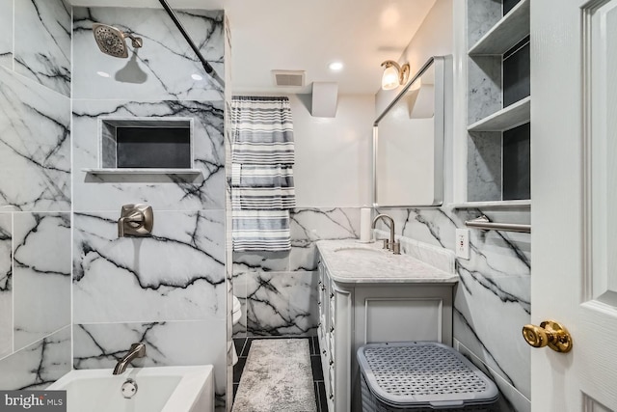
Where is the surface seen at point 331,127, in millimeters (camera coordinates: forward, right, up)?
(2613, 220, 757)

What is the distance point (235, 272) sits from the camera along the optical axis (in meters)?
2.53

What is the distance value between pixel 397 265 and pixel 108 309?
1511mm

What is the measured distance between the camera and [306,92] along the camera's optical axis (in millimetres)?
2562

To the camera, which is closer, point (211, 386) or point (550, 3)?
point (550, 3)

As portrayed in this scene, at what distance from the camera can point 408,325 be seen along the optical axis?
1243 mm

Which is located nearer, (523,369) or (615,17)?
(615,17)

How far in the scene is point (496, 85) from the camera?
1054mm

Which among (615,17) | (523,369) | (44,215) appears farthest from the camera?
(44,215)

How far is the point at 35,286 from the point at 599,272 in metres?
1.81

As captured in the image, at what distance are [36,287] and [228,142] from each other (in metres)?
1.03

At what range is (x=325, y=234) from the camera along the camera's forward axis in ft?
8.54

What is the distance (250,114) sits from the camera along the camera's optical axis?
250 centimetres

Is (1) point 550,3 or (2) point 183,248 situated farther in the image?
(2) point 183,248

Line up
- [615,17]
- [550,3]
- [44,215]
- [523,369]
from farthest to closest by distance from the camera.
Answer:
1. [44,215]
2. [523,369]
3. [550,3]
4. [615,17]

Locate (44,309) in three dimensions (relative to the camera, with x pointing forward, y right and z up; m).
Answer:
(1.17, -1.15, -0.45)

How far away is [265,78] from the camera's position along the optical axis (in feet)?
7.53

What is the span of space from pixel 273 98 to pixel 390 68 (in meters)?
1.11

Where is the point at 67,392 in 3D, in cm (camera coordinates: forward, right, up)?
(122, -109, -84)

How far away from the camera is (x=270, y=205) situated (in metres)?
2.46

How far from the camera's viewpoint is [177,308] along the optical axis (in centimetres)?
137

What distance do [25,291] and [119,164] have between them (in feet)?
2.18

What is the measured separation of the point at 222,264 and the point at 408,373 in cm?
95
